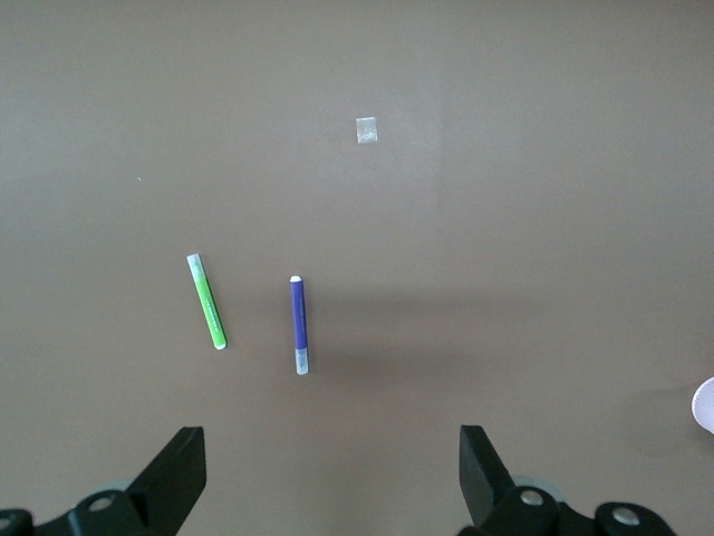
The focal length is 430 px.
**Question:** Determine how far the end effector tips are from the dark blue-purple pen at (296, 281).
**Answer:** 15.9 in away.

